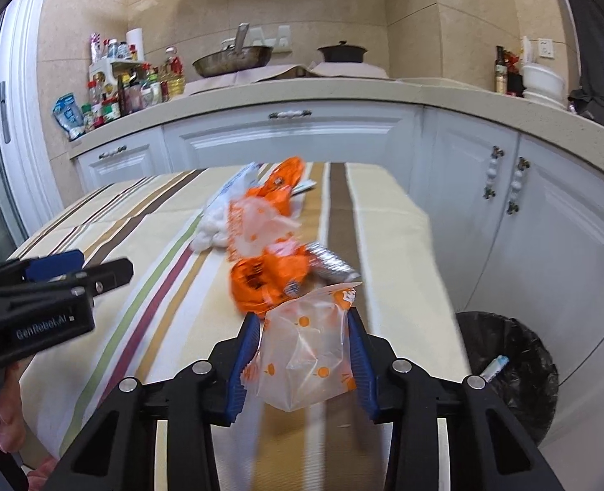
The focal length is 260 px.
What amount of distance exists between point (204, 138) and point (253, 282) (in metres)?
0.676

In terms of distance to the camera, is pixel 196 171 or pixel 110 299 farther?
pixel 196 171

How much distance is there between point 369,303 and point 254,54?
91.7cm

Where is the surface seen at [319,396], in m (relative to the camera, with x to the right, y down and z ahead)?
(0.008, 0.067, 0.101)

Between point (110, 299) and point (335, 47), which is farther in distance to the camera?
point (335, 47)

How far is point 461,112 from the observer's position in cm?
48.5

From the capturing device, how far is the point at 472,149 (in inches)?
18.96

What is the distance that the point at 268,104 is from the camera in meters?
0.635

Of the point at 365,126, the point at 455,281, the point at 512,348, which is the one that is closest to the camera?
the point at 512,348

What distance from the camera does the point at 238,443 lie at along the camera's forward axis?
94 millimetres

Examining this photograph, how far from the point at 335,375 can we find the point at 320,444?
0.120 ft

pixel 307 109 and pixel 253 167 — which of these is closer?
pixel 253 167

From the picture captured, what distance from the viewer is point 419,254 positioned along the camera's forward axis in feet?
0.693

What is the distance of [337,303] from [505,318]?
39.7 centimetres

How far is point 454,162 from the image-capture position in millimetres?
566

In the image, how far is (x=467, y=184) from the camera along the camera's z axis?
529 mm

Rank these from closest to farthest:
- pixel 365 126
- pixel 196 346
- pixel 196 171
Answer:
pixel 196 346, pixel 196 171, pixel 365 126

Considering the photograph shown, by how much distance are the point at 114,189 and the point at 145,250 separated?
40.8cm

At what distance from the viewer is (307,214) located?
28.5 centimetres

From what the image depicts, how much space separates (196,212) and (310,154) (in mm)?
498

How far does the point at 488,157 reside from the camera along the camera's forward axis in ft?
1.403

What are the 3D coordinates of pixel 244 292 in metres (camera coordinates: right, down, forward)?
(-0.034, 0.028, 0.150)

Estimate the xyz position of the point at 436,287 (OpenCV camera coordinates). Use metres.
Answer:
(0.103, 0.032, 0.175)
